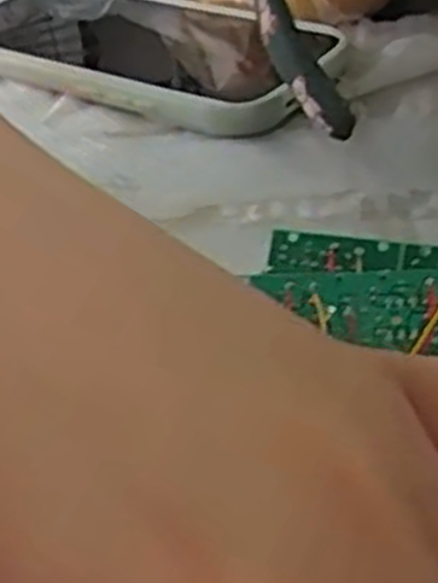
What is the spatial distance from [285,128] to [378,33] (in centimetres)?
8.9

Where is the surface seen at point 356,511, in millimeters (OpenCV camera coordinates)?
(15, 24, 102)

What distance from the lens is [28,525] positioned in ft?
0.327

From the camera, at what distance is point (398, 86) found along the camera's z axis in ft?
1.220

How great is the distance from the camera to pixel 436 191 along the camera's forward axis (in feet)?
1.025

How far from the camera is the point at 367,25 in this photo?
0.412m

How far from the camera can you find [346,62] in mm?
383

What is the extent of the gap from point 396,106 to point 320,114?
0.177 feet

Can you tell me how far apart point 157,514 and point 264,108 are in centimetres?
26.7

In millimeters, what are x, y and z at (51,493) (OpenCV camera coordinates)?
(-18, 21, 100)

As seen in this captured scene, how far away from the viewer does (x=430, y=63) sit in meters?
0.389

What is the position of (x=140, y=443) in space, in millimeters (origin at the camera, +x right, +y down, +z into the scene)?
(-8, 16, 101)

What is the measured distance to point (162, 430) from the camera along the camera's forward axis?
102 millimetres

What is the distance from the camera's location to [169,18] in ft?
1.470

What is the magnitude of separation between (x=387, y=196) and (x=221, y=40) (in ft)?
0.498

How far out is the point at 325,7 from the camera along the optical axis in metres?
0.397
